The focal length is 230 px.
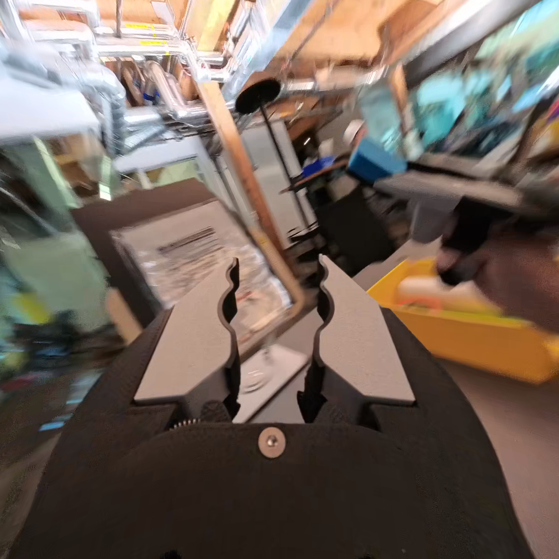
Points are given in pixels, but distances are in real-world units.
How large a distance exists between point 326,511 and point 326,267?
0.301ft

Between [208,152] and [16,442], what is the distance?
462.1 centimetres

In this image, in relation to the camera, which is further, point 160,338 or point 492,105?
point 492,105

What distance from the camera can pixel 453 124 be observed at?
15.899 ft

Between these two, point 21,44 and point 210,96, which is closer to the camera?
point 21,44

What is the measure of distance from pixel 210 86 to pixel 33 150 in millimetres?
2257

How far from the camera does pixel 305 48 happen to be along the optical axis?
373.9cm

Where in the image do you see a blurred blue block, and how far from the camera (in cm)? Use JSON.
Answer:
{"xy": [376, 162], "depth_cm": 19.5}

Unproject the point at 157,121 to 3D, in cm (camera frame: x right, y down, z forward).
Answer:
(-157.3, -204.2, 302.7)

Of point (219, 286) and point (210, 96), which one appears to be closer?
point (219, 286)

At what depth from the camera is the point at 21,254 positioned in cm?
497.5

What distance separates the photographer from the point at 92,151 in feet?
8.34

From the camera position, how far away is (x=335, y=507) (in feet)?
0.14

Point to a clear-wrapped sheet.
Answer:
(196, 257)

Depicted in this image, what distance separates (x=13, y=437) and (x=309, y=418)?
378.1 cm

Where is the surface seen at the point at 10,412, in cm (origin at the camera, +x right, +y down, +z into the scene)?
(-361.8, 179.8, 316.0)

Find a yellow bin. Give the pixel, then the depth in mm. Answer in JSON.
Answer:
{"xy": [472, 339], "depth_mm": 357}

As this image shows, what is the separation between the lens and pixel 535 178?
0.20 meters

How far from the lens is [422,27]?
4453 mm

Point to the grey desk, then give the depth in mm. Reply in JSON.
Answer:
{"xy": [518, 440], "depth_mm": 278}

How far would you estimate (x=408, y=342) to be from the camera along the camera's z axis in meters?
0.08

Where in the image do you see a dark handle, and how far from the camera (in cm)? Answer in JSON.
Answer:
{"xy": [467, 230], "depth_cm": 20.0}
